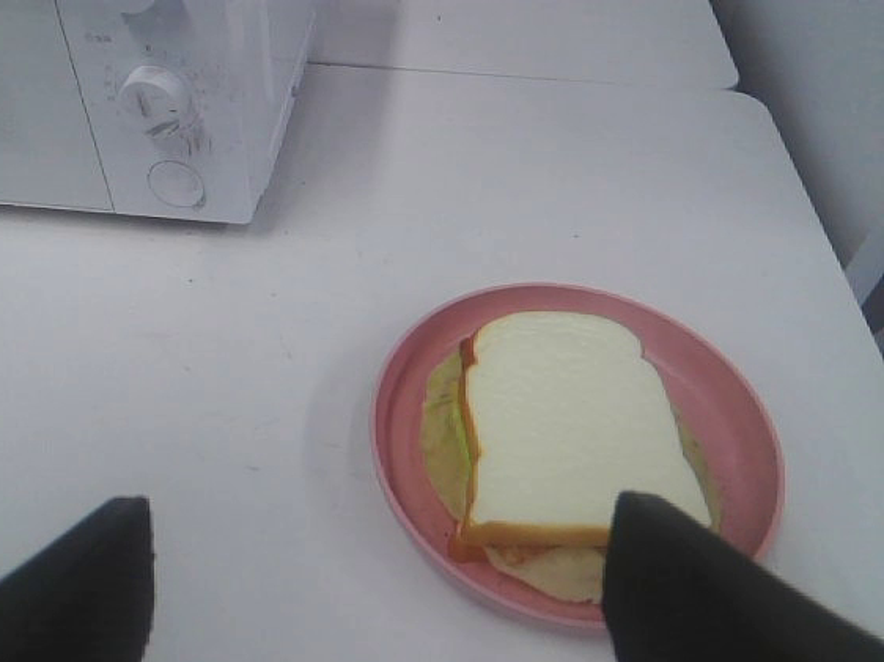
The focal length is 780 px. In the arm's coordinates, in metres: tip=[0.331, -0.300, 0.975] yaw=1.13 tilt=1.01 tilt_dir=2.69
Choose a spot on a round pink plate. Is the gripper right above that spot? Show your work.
Round pink plate: at (735, 392)
Going straight down, the gripper lands: below the image
Offset right in the image ≈ 0.207 m
Offset up in the image ≈ 0.193 m
Image right, in the arm's axes = (cos(yaw), sin(yaw)) = (cos(1.13), sin(1.13)) = (0.427, 0.904)
Image up, in the arm's axes = (-sin(yaw), cos(yaw)) = (-0.904, 0.427)
Move = offset right · image right + offset up · image up = 0.207 · (0.427, 0.904) + 0.193 · (-0.904, 0.427) = (-0.086, 0.270) m
New position = tip + move = (0.331, -0.300) + (-0.086, 0.270) = (0.245, -0.030) m
Distance to move = √((-0.086)² + 0.270²) = 0.283 m
Lined up (within 0.02 m)? 0.283 ≥ 0.02, so no
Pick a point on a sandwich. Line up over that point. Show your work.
Sandwich: at (562, 433)
Going straight down, the gripper lands: below the image
Offset right in the image ≈ 0.097 m
Offset up in the image ≈ 0.145 m
Image right, in the arm's axes = (cos(yaw), sin(yaw)) = (cos(1.13), sin(1.13)) = (0.427, 0.904)
Image up, in the arm's axes = (-sin(yaw), cos(yaw)) = (-0.904, 0.427)
Move = offset right · image right + offset up · image up = 0.097 · (0.427, 0.904) + 0.145 · (-0.904, 0.427) = (-0.090, 0.150) m
New position = tip + move = (0.331, -0.300) + (-0.090, 0.150) = (0.241, -0.150) m
Distance to move = √((-0.090)² + 0.150²) = 0.175 m
Lined up before moving (within 0.02 m)? 0.175 ≥ 0.02, so no
